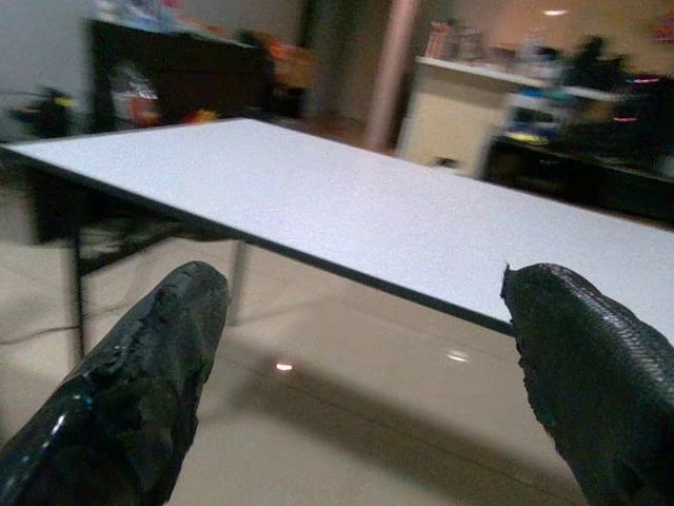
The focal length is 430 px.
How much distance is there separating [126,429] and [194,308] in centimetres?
2.6

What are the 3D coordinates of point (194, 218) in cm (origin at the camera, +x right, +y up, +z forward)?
(-17.9, 3.8, 53.4)

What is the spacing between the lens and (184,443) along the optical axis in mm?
74

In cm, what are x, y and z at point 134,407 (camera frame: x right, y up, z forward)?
(-3.0, -2.3, 6.2)

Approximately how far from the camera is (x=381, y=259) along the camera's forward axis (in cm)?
50.0

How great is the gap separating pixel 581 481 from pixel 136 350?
7.8 cm

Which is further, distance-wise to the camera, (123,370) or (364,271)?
(364,271)

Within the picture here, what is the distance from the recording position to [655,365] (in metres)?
0.06

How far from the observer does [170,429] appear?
69 millimetres

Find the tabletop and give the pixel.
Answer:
(348,211)

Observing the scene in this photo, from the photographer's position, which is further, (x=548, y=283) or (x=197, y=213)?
(x=197, y=213)

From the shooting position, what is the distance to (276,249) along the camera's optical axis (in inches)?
19.78

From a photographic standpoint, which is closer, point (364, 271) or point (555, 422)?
point (555, 422)

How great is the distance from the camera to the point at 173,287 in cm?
8.0

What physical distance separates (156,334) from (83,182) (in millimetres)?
612

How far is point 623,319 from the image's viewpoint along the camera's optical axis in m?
0.07

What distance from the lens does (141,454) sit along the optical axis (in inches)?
2.49
